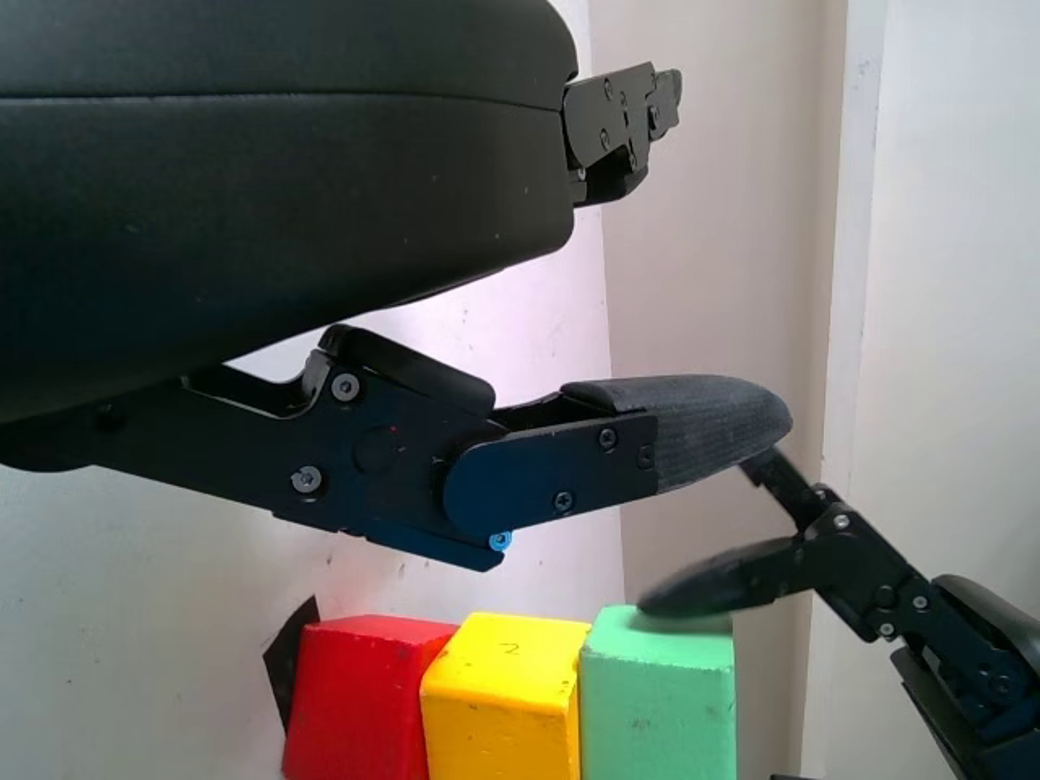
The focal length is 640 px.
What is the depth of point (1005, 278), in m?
0.62
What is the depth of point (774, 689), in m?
0.67
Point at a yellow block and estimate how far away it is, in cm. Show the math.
Position in the image: (499, 689)
Endpoints: (421, 693), (578, 704)
Apparent size = √((578 - 421)² + (704 - 693)²) = 157 px
Physical size ≈ 4.7 cm
Distance from the camera = focal length · physical size / apparent size = 640 · 4.7 / 157 = 19.2 cm
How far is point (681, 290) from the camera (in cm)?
55.7
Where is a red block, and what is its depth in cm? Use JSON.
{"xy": [355, 723], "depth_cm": 19.4}
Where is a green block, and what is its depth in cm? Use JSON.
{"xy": [629, 678], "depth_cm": 18.8}
